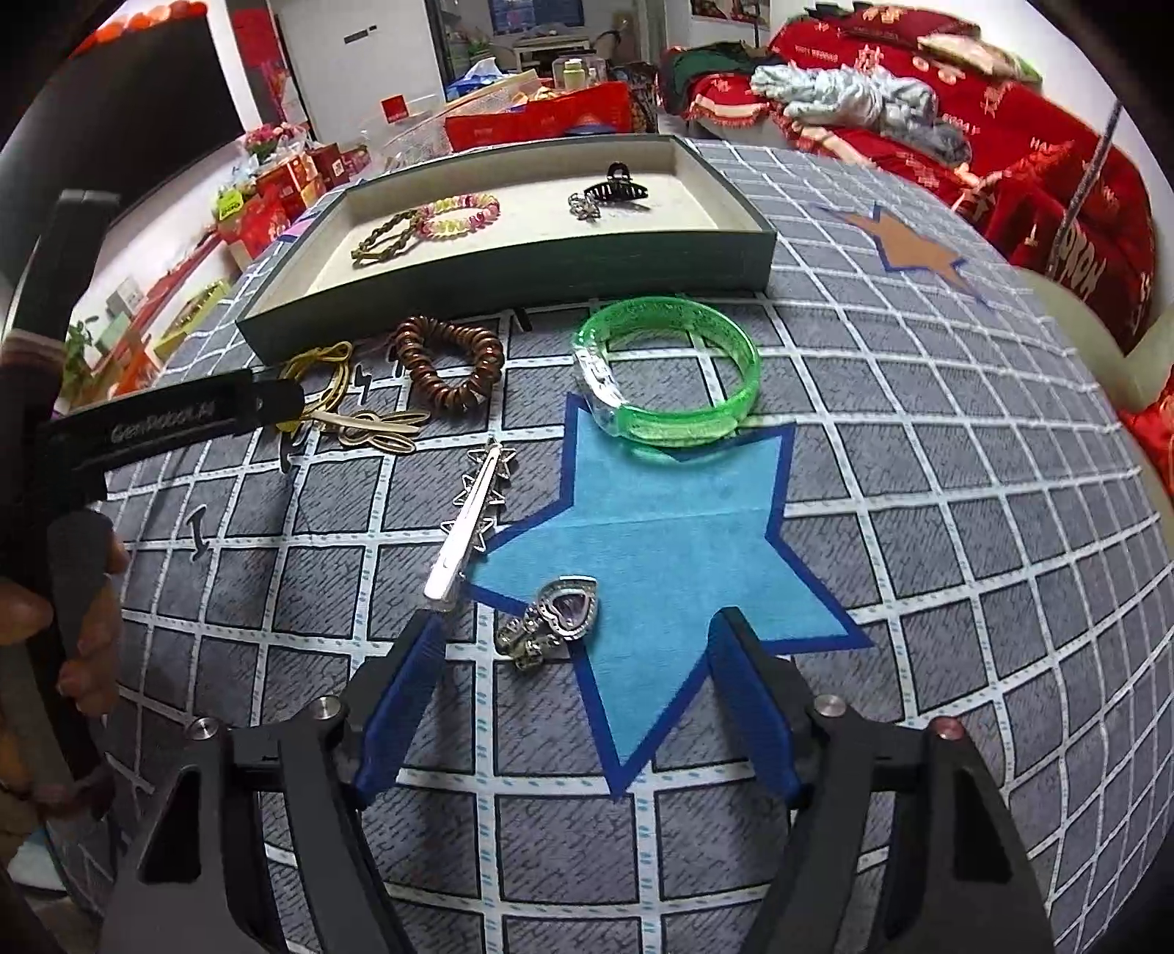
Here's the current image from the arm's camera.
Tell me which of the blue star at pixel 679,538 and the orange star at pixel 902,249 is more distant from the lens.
The orange star
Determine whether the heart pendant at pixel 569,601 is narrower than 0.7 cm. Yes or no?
No
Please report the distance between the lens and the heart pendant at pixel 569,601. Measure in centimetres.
~12.7 cm
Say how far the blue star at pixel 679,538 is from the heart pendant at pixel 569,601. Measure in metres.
~0.040 m
